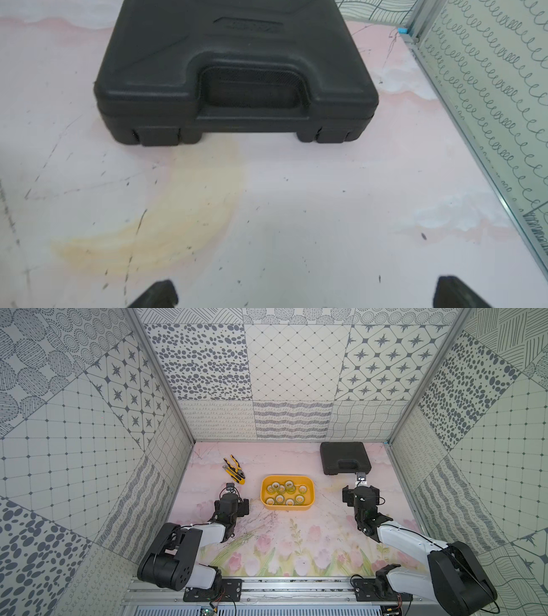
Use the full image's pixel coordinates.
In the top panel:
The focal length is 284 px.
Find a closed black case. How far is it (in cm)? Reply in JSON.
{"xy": [235, 59], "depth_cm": 26.0}
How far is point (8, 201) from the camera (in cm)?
20.0
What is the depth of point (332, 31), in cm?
32.1
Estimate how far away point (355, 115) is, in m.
0.282
